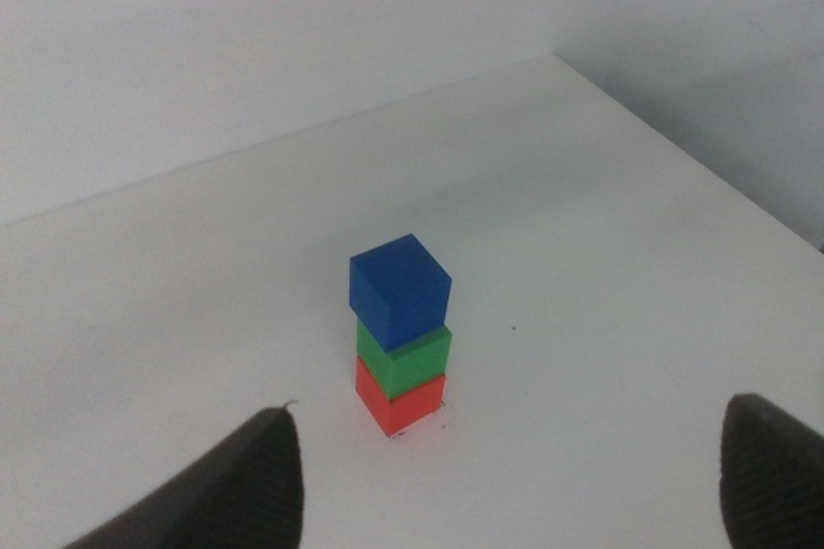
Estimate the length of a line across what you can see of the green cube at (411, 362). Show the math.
Actual size ≈ 6.0 cm
Edge pixels: (363, 360), (445, 364)
Size in the image = √((445 - 363)² + (364 - 360)²) = 82 px
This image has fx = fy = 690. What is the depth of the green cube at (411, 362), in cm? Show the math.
Distance = focal length · actual size / size in the image = 690 · 6.0 / 82 = 50.5 cm
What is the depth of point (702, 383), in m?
0.607
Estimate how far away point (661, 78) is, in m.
1.035
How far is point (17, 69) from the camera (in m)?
0.541
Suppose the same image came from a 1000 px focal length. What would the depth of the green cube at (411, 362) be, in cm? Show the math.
Distance = focal length · actual size / size in the image = 1000 · 6.0 / 82 = 73.2 cm
